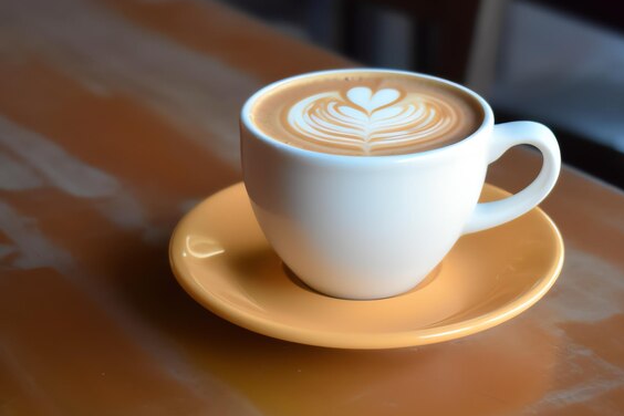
Q: Estimate the distance from the camera to the tan saucer. Report lengths in inches. Tell me briefly.
A: Close to 22.3 inches.
Q: Is the white ceramic coffee cup at less than 9 inches from the camera?
A: No.
Q: please estimate depth for point (2, 89)
Report lengths in inches. Tell me briefly.
A: Looks like 32.6 inches.
